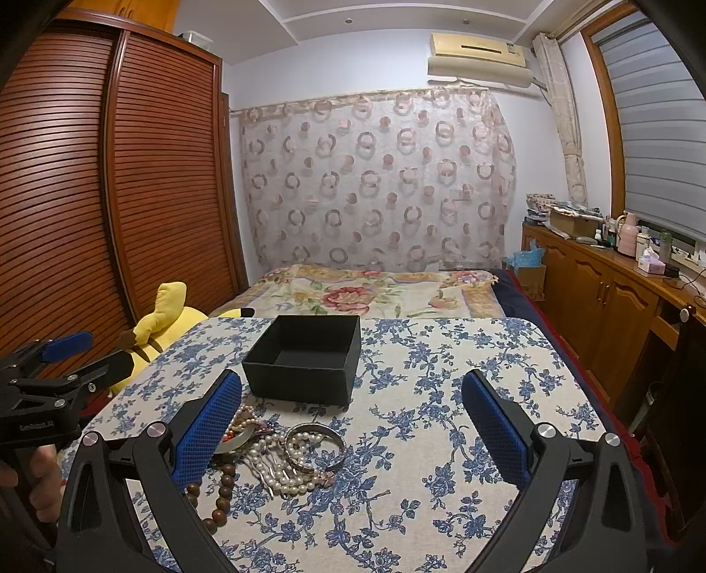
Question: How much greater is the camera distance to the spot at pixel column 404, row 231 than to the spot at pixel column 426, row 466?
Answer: 1.9 meters

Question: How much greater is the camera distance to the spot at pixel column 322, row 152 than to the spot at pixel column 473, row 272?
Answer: 0.5 meters

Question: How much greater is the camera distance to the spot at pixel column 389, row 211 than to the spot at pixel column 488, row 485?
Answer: 1.9 meters

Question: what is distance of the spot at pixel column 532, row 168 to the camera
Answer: 1.7 meters

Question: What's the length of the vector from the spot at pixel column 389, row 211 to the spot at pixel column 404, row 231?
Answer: 0.2 meters

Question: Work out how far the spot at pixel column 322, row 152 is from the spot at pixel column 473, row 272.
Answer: 1.5 meters

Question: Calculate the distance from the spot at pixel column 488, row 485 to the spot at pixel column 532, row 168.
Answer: 2.4 meters

